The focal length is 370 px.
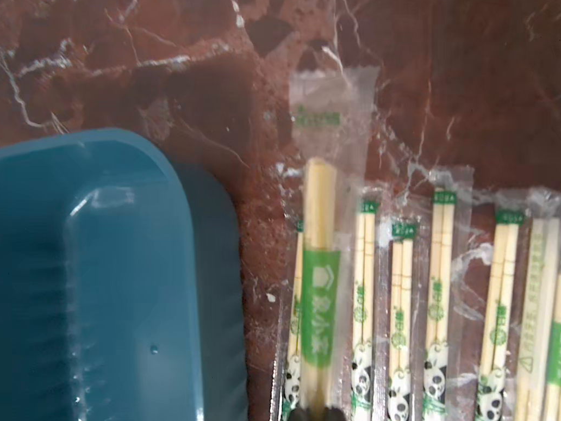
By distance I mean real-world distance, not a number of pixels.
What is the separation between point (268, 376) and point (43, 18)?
300 millimetres

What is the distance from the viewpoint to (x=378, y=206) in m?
0.197

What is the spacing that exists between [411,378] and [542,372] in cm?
6.1

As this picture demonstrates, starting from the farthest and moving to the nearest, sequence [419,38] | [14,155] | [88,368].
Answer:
[88,368]
[14,155]
[419,38]

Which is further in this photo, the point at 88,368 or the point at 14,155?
the point at 88,368

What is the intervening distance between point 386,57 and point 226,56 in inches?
3.95

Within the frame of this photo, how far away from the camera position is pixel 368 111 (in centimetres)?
19.9

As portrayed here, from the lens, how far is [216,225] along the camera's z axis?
0.630ft

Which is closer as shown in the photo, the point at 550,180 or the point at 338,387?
the point at 550,180

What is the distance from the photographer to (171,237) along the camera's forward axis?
25.0cm

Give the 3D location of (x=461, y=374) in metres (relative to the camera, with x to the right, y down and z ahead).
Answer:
(0.094, 0.079, 0.180)

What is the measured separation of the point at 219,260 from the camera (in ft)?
0.634

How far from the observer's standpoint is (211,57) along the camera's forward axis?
0.790 feet

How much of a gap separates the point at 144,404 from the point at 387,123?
0.764ft

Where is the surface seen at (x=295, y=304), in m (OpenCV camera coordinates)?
(0.009, 0.051, 0.212)

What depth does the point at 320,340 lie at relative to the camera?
0.303ft

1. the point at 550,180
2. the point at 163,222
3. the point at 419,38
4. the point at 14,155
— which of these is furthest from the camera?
the point at 163,222

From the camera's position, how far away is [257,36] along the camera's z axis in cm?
22.7

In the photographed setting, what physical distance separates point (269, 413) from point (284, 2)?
0.755 feet

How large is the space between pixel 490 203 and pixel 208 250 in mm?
141

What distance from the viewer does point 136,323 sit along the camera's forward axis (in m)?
0.260

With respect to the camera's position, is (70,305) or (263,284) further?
(70,305)

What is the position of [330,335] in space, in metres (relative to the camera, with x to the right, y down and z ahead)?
(0.013, 0.030, 0.093)
